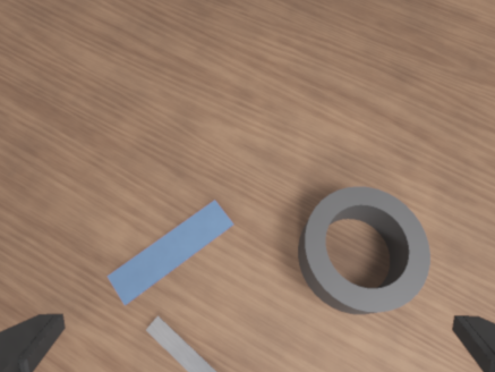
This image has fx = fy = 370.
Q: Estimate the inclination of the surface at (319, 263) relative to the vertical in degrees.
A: Approximately 90 degrees.
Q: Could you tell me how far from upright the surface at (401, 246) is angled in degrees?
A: Approximately 0 degrees.
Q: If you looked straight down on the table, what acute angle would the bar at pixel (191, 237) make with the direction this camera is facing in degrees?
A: Approximately 51 degrees.
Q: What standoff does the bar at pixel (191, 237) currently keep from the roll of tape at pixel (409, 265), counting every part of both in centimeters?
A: Approximately 7.0 centimetres.
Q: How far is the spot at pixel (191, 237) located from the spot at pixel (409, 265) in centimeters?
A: Approximately 20.9 centimetres.
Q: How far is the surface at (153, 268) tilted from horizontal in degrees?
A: Approximately 0 degrees.
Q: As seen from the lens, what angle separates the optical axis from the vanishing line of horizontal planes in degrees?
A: Approximately 69 degrees.
